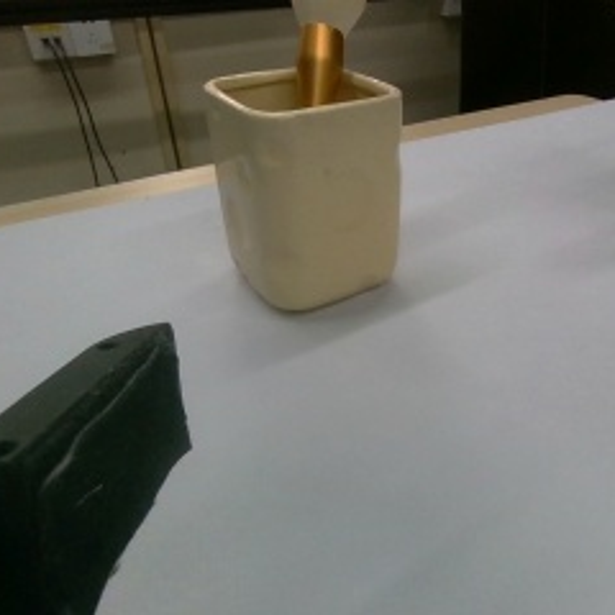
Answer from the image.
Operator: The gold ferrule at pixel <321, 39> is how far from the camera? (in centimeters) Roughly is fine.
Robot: 29 centimeters
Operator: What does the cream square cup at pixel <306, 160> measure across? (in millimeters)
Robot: 92 millimeters
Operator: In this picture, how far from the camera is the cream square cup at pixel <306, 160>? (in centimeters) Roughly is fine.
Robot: 25 centimeters
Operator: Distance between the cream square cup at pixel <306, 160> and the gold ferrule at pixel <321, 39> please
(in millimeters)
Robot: 81 millimeters
